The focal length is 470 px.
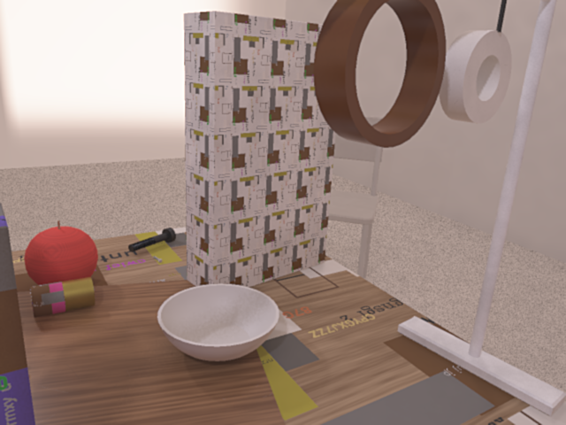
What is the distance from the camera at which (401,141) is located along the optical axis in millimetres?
288

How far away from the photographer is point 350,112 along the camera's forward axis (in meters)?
0.252

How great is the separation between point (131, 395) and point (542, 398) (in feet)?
1.160

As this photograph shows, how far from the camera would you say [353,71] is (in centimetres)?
24.5

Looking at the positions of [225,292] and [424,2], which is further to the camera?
[225,292]

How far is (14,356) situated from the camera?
258 millimetres

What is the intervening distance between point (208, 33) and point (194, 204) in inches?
7.58

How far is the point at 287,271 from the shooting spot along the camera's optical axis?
0.632m

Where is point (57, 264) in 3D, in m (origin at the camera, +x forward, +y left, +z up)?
(0.522, 0.253, -0.058)

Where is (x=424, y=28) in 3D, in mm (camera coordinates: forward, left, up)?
(286, -86, 113)

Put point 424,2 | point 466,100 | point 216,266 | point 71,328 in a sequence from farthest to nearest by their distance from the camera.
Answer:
point 216,266
point 71,328
point 466,100
point 424,2

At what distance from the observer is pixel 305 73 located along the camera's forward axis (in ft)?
1.829

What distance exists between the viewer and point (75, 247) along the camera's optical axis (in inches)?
21.05

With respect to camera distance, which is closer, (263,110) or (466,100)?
(466,100)

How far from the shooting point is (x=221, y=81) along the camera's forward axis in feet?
1.592

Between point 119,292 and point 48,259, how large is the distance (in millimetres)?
89

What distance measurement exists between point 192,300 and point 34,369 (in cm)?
15.7

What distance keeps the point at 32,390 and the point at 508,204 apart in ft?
1.438

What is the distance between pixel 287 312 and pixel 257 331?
0.229 ft

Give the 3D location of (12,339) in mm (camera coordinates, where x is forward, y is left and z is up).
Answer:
(255, 148, -69)

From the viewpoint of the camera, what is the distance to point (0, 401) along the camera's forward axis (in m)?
0.261

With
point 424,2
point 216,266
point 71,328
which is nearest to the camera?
point 424,2
